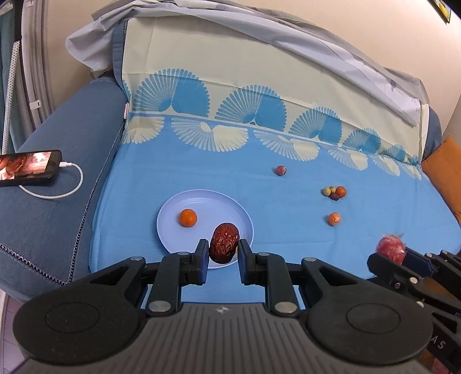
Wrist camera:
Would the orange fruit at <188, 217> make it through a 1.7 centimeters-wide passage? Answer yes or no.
no
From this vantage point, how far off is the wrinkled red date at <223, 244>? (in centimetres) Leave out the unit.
14.7
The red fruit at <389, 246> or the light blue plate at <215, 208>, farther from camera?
light blue plate
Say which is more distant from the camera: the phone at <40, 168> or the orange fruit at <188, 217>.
orange fruit
